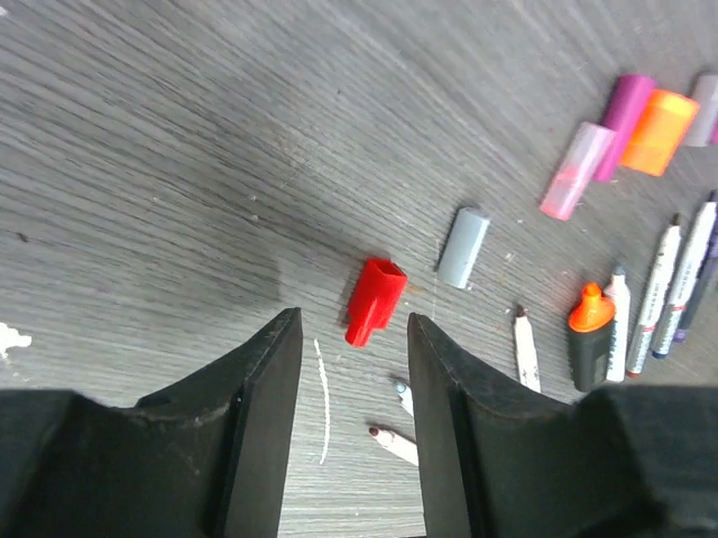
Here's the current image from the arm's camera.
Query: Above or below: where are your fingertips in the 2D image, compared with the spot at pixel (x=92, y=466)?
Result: Above.
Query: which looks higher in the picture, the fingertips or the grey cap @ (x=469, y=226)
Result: The grey cap @ (x=469, y=226).
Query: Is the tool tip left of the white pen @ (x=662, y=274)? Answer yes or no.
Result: Yes.
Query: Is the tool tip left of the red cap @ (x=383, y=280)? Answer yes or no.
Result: Yes.
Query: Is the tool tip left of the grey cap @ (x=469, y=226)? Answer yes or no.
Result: Yes.
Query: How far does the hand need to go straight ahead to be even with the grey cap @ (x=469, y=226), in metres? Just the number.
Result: 0.037
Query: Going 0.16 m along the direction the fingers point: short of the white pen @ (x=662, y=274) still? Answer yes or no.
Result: No.
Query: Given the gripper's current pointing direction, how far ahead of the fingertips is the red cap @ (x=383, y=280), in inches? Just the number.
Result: 0.6
